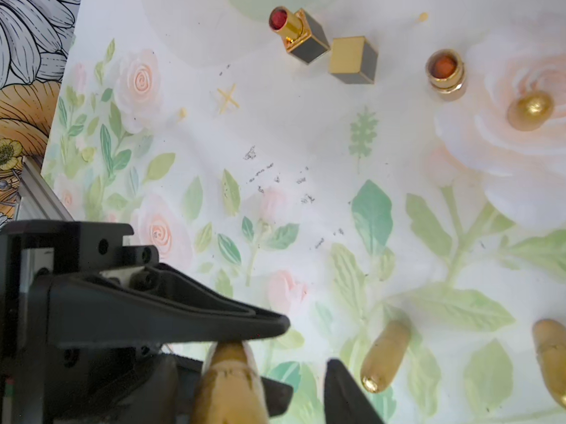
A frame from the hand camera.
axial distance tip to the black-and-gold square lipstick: 202 mm
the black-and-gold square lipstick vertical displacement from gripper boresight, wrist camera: Up 71 mm
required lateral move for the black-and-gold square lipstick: Right
